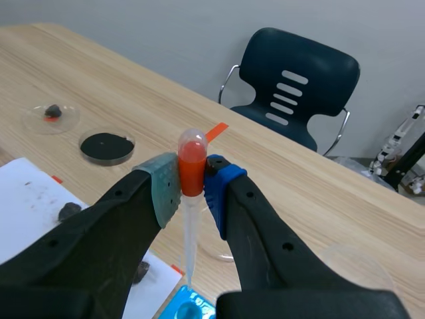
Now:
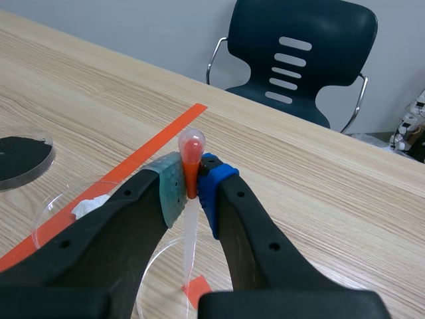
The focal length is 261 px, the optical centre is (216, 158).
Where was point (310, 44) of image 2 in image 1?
[307, 79]
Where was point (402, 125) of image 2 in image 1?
[380, 153]
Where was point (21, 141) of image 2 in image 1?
[111, 136]
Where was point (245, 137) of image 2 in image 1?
[253, 149]
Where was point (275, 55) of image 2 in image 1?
[278, 84]
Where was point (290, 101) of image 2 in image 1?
[286, 123]
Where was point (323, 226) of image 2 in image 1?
[298, 208]
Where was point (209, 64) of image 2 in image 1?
[222, 86]
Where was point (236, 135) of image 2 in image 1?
[248, 147]
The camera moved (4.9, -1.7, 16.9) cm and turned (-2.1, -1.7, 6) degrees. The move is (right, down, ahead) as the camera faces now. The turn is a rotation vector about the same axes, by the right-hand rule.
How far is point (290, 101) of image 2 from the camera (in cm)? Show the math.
Same point in image 1: (286, 123)
Lens distortion: small
With the camera's turn undone = (286, 123) rotated by (2.1, 1.7, -6) degrees = (290, 105)
Shift in y = 105 - 101 = 4 px, too small to triangulate
Estimated depth ≈ 102.7 cm
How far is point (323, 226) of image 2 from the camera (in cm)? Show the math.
Same point in image 1: (298, 208)
Lens distortion: small
With the camera's turn undone = (298, 208) rotated by (2.1, 1.7, -6) degrees = (310, 189)
Shift in y = 189 - 226 = -37 px
Pixels from centre = 189 - 158 = 31 px
Depth = (focal length * move down - pixels from centre * move ahead) / shift = (261 * (-1.7) - 31 * 16.9) / (-37) = (-443.7 - 523.9) / (-37) = -967.6 / (-37) = 26.2 cm
